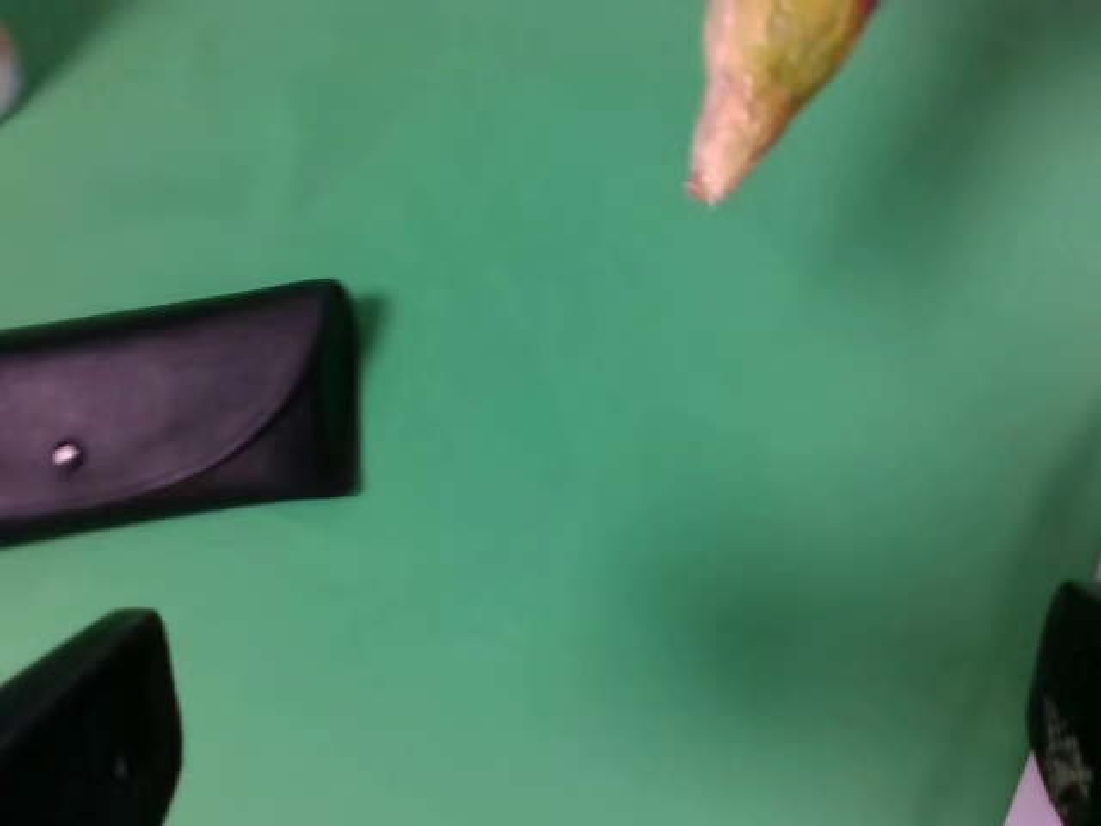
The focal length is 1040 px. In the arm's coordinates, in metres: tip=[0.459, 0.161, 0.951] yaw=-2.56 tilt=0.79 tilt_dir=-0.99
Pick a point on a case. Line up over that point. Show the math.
Case: at (171, 413)
Going straight down, the gripper lands at: (575, 768)
Offset right in the image ≈ -0.096 m
Offset up in the image ≈ 0.079 m
Image right, in the arm's axes = (cos(yaw), sin(yaw)) = (cos(-2.56), sin(-2.56)) = (-0.836, -0.549)
Image up, in the arm's axes = (-sin(yaw), cos(yaw)) = (0.549, -0.836)
Move = offset right × image right + offset up × image up = -0.096 × (-0.836, -0.549) + 0.079 × (0.549, -0.836) = (0.124, -0.013) m
Goal = tip + move = (0.459, 0.161) + (0.124, -0.013) = (0.583, 0.148) m
Distance to move = √(0.124² + (-0.013)²) = 0.125 m
Lined up before the move (within 0.02 m)? 0.125 ≥ 0.02, so no
